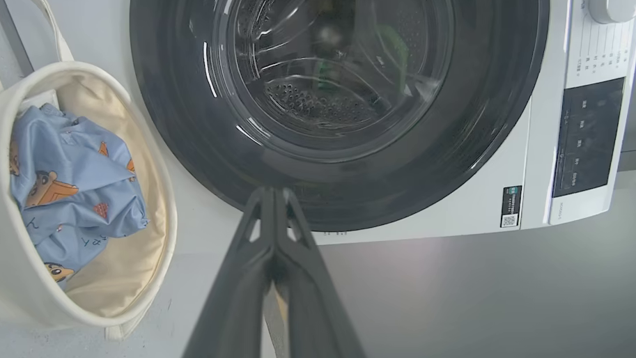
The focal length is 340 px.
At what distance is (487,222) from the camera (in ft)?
1.740

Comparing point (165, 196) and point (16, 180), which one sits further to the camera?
point (165, 196)

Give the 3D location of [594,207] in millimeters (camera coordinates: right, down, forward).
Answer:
(396, 40, 521)

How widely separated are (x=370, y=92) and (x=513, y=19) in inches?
6.87

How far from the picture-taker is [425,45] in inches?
16.83

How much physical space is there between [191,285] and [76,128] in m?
0.718

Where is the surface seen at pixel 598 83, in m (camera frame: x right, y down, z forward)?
(0.344, -0.118, 0.435)

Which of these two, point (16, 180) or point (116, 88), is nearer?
point (16, 180)

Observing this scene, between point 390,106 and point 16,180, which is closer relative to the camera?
point 16,180

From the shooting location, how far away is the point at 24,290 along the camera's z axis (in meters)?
0.303

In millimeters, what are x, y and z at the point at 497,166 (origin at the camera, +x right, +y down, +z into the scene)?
(242, -18, 487)

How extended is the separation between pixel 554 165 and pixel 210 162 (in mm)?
470

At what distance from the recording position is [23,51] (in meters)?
0.440

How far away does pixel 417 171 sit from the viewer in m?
0.456

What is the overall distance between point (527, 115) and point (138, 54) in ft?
1.653

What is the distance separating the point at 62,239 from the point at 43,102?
0.160m

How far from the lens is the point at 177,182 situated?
0.541m

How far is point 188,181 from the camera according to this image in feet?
1.767

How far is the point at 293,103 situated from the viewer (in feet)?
1.583

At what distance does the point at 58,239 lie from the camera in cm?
31.2

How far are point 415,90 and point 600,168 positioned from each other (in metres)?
0.287
